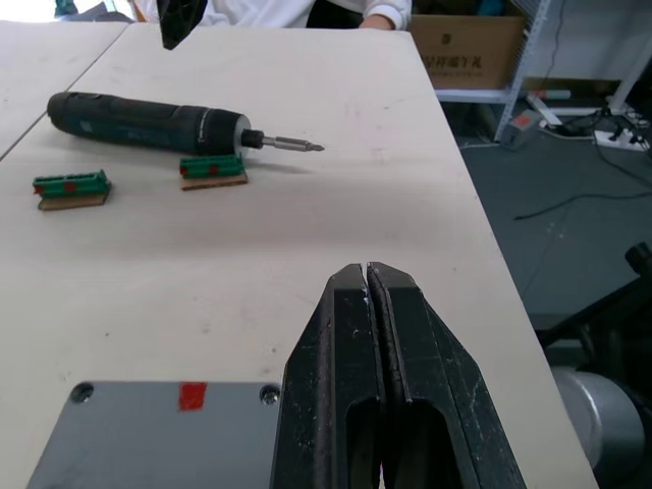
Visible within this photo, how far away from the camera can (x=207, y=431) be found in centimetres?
13.3

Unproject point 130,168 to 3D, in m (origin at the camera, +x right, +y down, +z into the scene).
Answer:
(-0.155, -0.060, 0.318)

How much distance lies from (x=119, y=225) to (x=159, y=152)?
0.295 feet

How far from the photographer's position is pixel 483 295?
0.801 ft

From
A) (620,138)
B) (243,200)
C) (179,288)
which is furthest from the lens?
(620,138)

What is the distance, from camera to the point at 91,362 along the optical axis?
7.95 inches

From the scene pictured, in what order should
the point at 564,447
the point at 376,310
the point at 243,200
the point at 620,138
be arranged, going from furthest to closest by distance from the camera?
1. the point at 620,138
2. the point at 243,200
3. the point at 564,447
4. the point at 376,310

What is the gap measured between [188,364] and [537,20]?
152.7 cm

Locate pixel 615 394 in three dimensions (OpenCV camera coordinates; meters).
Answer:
(0.226, 0.118, 0.308)

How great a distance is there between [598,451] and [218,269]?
29.3 centimetres

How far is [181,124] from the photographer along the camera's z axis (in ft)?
1.011

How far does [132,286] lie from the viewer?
0.776ft

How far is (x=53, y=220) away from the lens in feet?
0.892

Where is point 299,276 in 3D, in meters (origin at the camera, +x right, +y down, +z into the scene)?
(-0.016, 0.020, 0.248)

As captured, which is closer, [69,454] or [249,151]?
[69,454]

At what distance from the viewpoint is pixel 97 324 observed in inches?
8.55

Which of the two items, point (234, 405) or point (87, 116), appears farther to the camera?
point (87, 116)

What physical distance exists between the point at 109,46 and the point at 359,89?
314 mm

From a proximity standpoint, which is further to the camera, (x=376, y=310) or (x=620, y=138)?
(x=620, y=138)

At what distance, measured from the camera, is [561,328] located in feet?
2.278

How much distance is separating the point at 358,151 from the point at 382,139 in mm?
32

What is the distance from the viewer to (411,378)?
0.198 feet

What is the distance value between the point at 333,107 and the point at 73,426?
1.124 feet
